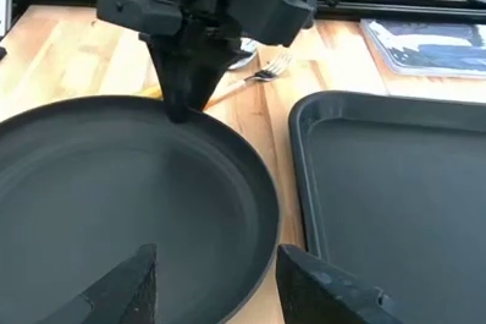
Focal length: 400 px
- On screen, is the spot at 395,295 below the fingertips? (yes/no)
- yes
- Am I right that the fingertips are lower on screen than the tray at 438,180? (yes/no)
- yes
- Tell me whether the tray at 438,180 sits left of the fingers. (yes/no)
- no
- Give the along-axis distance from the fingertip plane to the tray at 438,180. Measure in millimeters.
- around 243 mm
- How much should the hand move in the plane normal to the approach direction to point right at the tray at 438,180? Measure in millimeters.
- right: 221 mm and down: 61 mm
